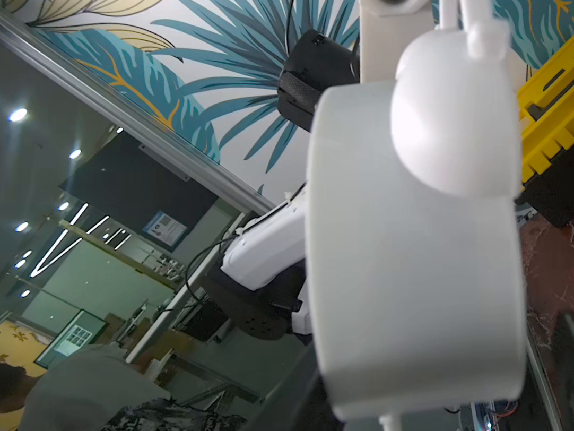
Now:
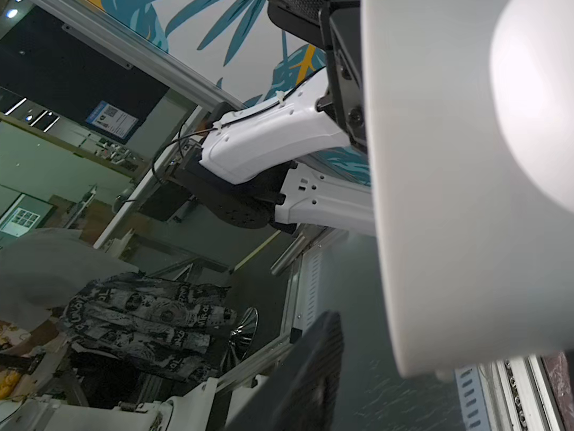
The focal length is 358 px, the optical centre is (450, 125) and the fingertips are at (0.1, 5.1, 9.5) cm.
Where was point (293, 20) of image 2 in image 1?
[297, 112]
